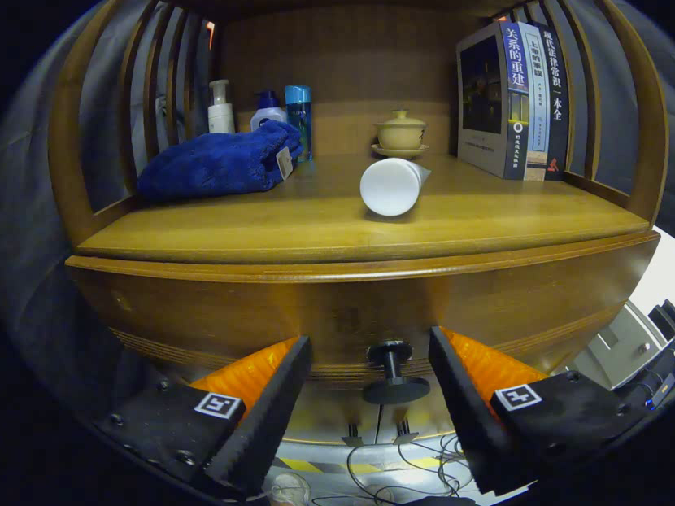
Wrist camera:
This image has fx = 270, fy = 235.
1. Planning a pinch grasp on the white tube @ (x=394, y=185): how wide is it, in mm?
About 37mm
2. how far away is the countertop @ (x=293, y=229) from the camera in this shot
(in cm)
About 15.6cm
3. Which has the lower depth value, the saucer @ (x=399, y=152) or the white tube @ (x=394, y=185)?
The white tube
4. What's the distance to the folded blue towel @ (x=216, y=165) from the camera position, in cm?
About 21.7cm
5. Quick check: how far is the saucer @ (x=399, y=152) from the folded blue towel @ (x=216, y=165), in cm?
About 25.2cm
